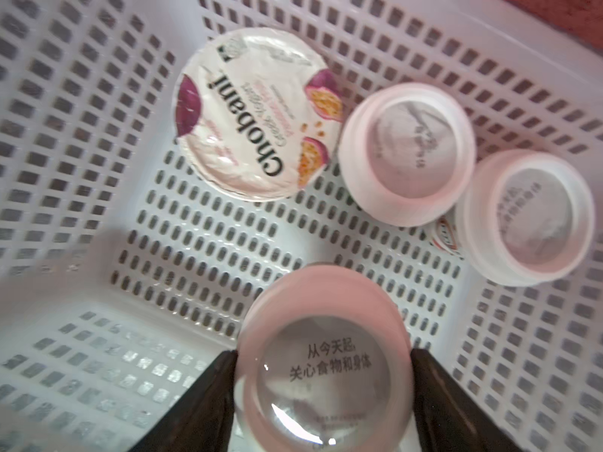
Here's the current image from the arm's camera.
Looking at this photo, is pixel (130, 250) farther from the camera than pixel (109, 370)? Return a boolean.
True
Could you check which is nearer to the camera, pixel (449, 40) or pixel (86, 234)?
pixel (449, 40)
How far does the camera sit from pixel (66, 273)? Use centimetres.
18.7
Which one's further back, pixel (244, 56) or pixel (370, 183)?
pixel (244, 56)
